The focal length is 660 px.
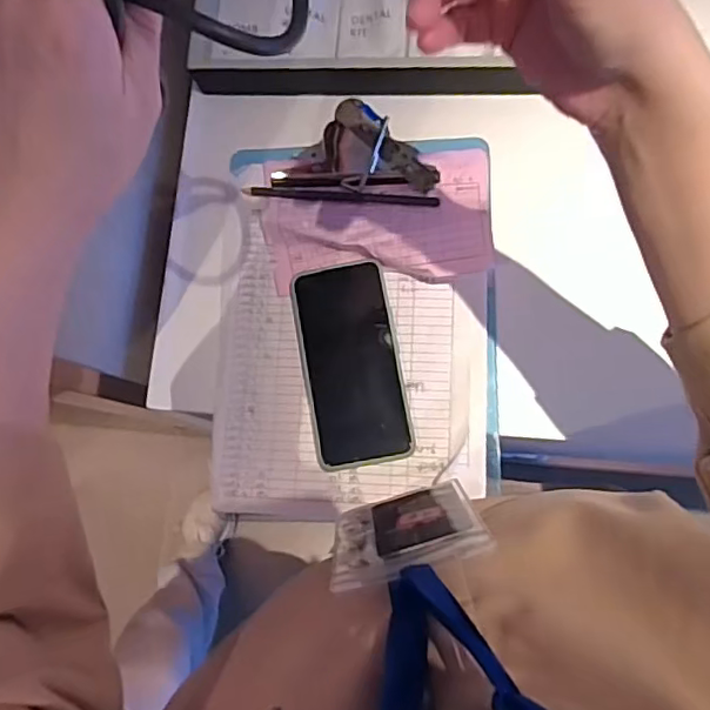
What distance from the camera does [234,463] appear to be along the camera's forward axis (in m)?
0.526

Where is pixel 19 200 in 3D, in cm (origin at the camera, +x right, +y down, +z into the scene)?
(-13.1, -6.1, 25.7)

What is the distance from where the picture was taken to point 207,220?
0.571 metres

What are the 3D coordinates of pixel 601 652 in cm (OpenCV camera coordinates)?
(9.0, 10.9, 23.9)

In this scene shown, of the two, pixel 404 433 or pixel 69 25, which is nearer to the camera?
pixel 69 25

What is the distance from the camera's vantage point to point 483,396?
511 mm

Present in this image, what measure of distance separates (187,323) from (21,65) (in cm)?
32.7

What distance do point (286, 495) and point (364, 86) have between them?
14.10 inches

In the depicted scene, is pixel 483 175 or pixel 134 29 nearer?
pixel 134 29

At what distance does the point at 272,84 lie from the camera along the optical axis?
23.23 inches

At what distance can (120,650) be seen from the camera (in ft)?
3.182

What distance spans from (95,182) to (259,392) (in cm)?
29.4

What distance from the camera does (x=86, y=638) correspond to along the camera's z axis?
0.324 meters

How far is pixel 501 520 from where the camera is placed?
13.41 inches

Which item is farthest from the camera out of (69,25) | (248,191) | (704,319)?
(248,191)

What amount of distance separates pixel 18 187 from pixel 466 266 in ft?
1.090

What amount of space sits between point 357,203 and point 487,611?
0.369 meters

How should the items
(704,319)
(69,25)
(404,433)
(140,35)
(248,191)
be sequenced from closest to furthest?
1. (69,25)
2. (140,35)
3. (704,319)
4. (404,433)
5. (248,191)

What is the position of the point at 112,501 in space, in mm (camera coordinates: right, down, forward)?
(-503, 303, 1360)

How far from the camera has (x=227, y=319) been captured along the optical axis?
0.553 metres

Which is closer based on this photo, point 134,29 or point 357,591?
point 134,29

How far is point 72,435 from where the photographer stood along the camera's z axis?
4.305 feet

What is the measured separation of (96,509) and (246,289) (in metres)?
0.989
